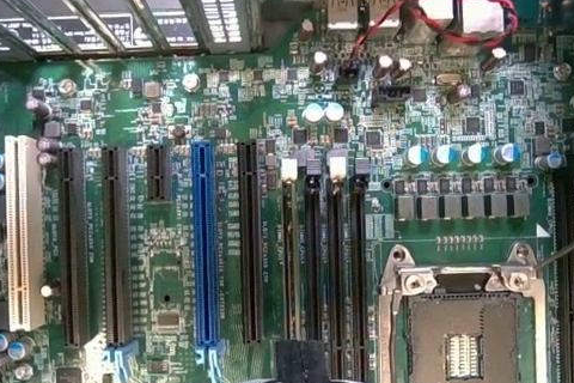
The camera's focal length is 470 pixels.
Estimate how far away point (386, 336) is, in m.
0.22
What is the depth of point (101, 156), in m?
0.21
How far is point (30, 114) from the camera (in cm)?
22.1
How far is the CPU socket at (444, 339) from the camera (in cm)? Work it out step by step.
True size ≈ 7.8 cm
Edges: (378, 341), (547, 338)
Apparent size = √((547 − 378)² + (341 − 338)²) = 169 px
Depth = focal length × true size ÷ apparent size = 470 × 7.8 ÷ 169 = 21.7 cm
